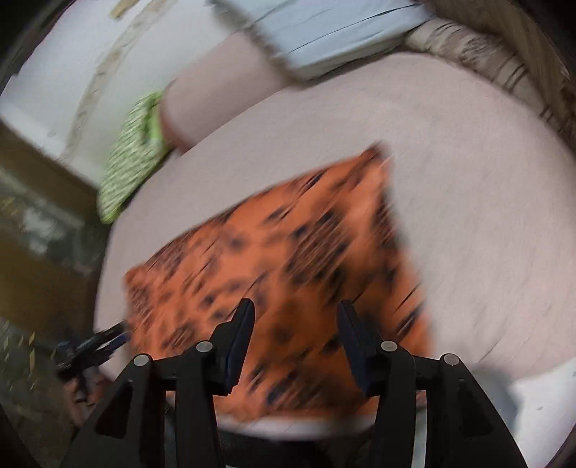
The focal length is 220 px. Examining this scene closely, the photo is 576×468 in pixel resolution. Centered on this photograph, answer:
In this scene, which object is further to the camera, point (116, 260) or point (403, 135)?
point (116, 260)

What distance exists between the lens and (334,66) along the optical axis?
1.131 feet

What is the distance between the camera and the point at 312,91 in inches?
16.64

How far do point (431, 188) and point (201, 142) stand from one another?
2.148ft

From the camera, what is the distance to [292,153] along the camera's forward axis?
363 mm

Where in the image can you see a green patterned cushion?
(133, 154)

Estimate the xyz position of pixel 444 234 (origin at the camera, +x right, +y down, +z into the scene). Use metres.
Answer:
(0.157, -0.010, 0.188)

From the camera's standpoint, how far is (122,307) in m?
0.514

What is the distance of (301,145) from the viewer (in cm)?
36.3

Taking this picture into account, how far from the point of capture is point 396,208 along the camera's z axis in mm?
230

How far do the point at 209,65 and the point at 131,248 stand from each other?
0.639m

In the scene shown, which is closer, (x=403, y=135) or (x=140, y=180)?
(x=403, y=135)

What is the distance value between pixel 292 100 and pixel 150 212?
0.543 m

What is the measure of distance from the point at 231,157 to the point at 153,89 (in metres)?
0.709

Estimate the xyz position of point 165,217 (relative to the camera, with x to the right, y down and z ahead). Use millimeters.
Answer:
(-340, -73, 532)

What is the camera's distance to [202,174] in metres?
0.510

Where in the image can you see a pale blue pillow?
[324, 32]

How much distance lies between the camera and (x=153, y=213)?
0.592 meters

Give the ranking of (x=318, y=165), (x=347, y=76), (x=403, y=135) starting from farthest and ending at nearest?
1. (x=347, y=76)
2. (x=318, y=165)
3. (x=403, y=135)
